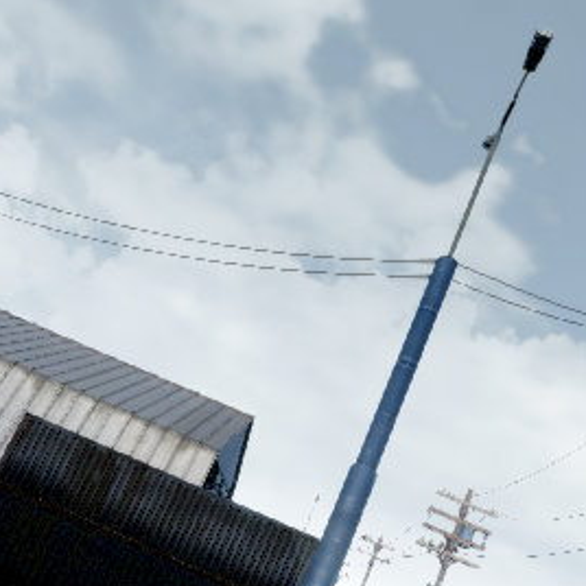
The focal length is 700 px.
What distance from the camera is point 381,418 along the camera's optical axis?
7.46m

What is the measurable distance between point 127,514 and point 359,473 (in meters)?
19.8

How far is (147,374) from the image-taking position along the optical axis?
63.9m

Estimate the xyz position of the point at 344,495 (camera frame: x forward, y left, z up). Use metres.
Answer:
(7.11, -0.53, -2.17)

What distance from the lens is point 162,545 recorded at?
2430 cm

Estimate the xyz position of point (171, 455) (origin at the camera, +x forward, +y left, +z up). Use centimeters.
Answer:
(5007, 903, -1236)

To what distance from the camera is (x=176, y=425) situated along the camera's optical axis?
173ft

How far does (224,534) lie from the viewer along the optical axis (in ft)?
80.4

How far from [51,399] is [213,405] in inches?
604

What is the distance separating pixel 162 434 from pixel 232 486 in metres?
22.4

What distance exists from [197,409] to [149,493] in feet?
112

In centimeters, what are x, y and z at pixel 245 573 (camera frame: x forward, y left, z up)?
(2398, 173, -1030)

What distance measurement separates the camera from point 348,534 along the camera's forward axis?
273 inches

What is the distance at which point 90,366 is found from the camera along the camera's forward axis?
59.8 metres

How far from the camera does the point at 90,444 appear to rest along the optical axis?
25.7 meters

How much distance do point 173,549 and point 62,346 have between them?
41953 mm

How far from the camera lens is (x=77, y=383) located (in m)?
53.8
